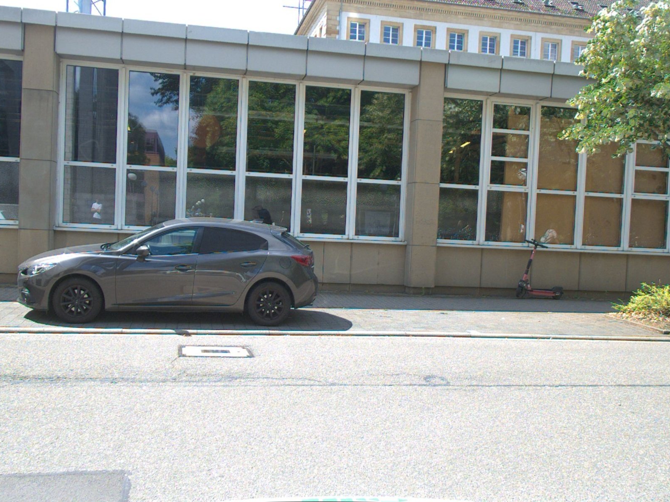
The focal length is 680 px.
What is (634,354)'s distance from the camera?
914 centimetres

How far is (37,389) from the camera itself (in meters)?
5.84

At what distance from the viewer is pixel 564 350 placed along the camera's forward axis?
916 centimetres

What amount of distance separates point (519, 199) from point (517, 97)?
2.14m

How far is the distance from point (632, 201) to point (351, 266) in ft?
22.2

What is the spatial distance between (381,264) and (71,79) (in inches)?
290

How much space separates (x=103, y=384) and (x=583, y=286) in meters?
12.0

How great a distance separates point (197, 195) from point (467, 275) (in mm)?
5993

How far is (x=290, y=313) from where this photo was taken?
32.8 ft

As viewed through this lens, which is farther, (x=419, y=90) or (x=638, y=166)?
(x=638, y=166)

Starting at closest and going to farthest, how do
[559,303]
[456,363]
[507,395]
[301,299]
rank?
[507,395]
[456,363]
[301,299]
[559,303]

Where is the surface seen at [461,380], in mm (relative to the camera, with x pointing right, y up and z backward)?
(1286, -1255, -6937)

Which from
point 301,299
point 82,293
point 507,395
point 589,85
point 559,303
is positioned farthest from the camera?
point 559,303

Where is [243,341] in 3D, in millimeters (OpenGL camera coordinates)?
(-1181, -1122, -8724)

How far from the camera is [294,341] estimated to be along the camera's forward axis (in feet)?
29.0

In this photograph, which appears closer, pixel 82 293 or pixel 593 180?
pixel 82 293

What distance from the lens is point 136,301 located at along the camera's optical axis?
9.41 meters

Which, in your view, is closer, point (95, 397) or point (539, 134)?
point (95, 397)

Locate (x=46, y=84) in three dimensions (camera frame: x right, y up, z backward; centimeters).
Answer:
(-535, 295, -1242)

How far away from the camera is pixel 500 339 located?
9883 mm

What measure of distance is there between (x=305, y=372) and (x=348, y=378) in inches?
18.7

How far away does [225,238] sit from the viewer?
9.84 meters

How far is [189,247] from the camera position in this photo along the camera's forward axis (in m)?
11.1
